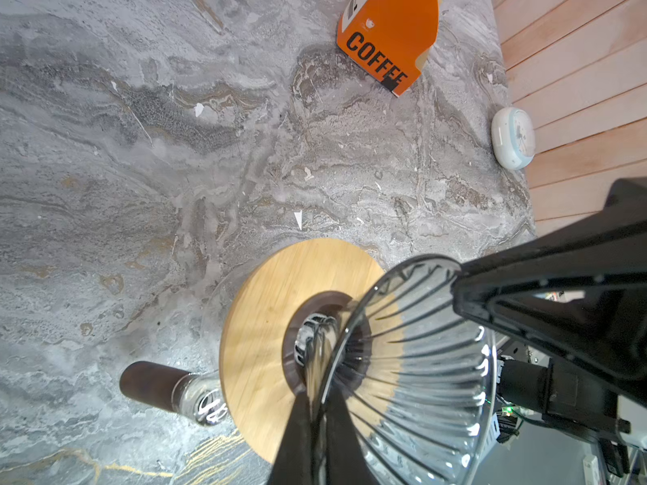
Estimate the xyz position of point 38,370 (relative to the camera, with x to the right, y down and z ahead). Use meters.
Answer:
(-0.194, 0.081, 0.176)

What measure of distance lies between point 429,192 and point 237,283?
306mm

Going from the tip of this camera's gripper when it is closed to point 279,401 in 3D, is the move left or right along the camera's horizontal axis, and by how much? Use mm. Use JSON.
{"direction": "left", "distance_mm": 20}

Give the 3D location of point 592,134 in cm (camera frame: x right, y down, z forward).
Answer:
(51.6, -19.3, 54.1)

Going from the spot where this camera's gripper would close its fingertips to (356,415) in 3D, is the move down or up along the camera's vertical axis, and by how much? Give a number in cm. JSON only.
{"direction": "down", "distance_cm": 3.1}

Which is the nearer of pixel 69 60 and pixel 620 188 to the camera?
pixel 620 188

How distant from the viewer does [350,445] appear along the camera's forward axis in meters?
0.067

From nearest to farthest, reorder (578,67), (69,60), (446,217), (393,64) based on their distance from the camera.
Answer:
(69,60) < (393,64) < (446,217) < (578,67)

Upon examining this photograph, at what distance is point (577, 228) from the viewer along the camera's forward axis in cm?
11.6

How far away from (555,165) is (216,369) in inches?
28.83

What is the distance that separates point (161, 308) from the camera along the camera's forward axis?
218 millimetres

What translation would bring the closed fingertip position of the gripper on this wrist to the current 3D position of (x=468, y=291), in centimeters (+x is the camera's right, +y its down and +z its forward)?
(6.8, -3.3, 3.0)

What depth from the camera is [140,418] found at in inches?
7.99

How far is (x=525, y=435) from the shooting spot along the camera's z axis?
48.7 centimetres

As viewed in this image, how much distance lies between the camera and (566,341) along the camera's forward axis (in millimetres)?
114

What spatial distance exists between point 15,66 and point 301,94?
0.229 meters

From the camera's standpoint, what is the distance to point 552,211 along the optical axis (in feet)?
2.009

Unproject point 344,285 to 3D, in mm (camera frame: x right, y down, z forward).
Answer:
(13, 25, 166)

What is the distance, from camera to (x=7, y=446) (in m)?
0.165

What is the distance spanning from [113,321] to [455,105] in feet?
1.773

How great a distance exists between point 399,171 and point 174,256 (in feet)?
0.975

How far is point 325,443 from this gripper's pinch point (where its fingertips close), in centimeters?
1.9

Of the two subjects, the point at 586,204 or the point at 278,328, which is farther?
the point at 586,204

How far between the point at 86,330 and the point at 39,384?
3.9 centimetres

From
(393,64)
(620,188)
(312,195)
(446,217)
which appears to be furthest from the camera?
(446,217)

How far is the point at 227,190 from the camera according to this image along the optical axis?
25.5 centimetres

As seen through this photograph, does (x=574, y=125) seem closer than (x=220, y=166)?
No
